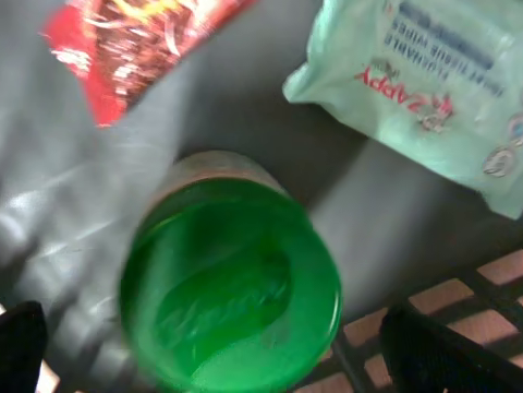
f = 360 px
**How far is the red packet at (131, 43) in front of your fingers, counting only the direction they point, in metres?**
The red packet at (131, 43) is 0.084 m ahead.

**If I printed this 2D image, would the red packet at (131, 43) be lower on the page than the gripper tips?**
No.

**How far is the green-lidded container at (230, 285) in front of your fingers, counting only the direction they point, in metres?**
The green-lidded container at (230, 285) is 0.009 m ahead.

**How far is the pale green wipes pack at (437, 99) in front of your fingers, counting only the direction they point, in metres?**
The pale green wipes pack at (437, 99) is 0.079 m ahead.

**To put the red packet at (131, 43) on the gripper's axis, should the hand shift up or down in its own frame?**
In the end effector's frame, the vertical direction toward the red packet at (131, 43) is up.

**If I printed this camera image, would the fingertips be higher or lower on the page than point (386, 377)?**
In the camera image, the fingertips appear higher than point (386, 377).

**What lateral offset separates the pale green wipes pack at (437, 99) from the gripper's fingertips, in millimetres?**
96 mm to the right, more or less.

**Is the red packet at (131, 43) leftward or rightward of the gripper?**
Easy: left.

